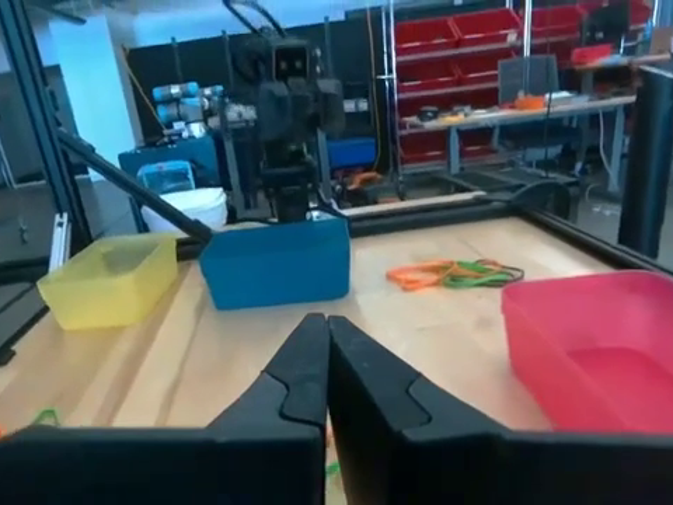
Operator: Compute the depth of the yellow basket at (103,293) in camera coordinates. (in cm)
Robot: 54.0
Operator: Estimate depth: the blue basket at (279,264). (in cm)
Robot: 53.0
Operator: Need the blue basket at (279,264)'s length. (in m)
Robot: 0.175
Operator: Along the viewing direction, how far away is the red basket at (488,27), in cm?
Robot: 350.4
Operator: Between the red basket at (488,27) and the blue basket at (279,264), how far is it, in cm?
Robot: 380.6
